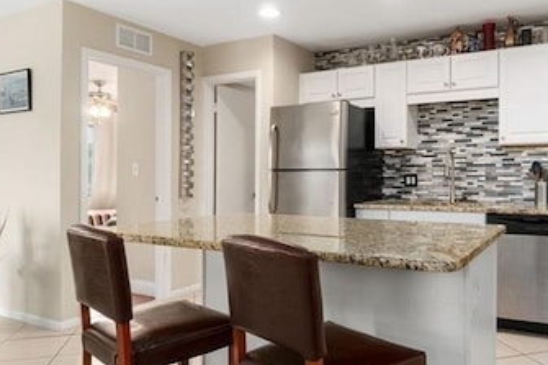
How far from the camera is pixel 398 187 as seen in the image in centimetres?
422

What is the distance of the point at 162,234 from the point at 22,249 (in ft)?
8.46

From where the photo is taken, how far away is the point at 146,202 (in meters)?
4.76

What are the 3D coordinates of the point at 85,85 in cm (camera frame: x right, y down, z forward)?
(-139, -74, 381)

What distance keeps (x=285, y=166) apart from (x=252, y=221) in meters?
1.77

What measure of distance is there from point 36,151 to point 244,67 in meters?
1.79

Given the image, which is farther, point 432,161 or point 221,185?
point 221,185

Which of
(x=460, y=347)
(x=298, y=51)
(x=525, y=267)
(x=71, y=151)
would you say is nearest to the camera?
(x=460, y=347)

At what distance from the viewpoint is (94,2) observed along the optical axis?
12.0 feet

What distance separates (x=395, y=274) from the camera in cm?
163

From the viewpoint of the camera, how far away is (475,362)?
5.34ft

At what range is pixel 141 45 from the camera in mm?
4193

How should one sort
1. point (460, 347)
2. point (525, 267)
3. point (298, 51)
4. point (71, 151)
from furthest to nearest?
point (298, 51) > point (71, 151) > point (525, 267) > point (460, 347)

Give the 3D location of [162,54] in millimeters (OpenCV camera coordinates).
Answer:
(-964, -1159, 4381)

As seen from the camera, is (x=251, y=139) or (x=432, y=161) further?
(x=251, y=139)

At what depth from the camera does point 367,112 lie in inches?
161

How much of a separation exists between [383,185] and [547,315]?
181 centimetres

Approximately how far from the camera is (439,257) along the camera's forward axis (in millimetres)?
1256

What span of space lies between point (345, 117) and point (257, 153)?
100 cm

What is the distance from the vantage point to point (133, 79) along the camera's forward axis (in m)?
4.96

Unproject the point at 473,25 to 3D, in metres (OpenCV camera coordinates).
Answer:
(1.68, -1.32, 3.63)

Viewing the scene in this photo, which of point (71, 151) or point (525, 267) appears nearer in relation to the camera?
point (525, 267)

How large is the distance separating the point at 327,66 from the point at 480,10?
173 cm
